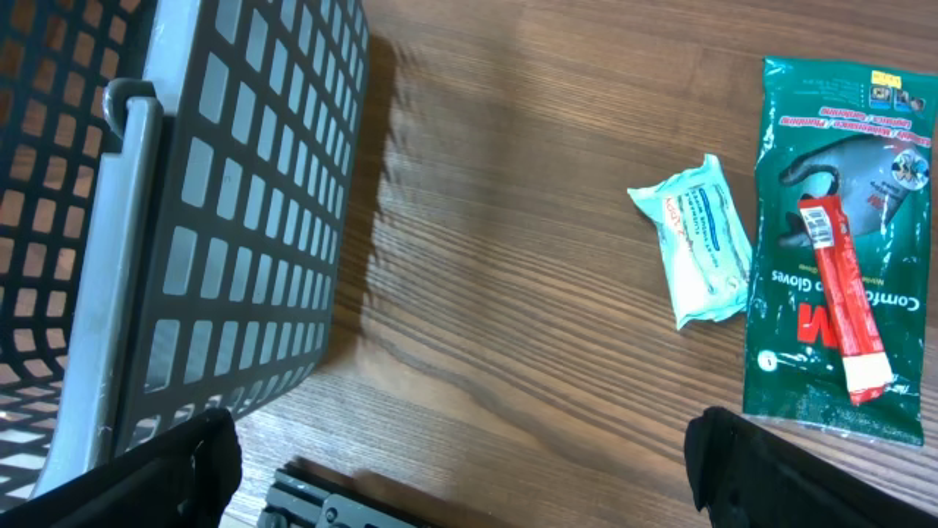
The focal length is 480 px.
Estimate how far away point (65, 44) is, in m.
0.387
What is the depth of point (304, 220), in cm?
30.6
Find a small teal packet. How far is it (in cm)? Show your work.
Pixel: (689, 207)
Opposite edges: (673, 176), (725, 318)
Apparent span = sqrt((725 - 673)^2 + (318 - 176)^2) = 151 px
Real span ≈ 11.5 cm
Distance from the camera = focal length * real span / apparent span = 480 * 11.5 / 151 = 36.6 cm
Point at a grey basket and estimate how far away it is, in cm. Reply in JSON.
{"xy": [207, 244], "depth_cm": 20.0}
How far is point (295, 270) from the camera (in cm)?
30.1
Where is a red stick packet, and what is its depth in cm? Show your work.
Pixel: (868, 368)
Opposite edges: (820, 198), (874, 397)
Apparent span = sqrt((874 - 820)^2 + (397 - 198)^2) = 206 px
Real span ≈ 15.2 cm
Distance from the camera = focal length * real span / apparent span = 480 * 15.2 / 206 = 35.4 cm
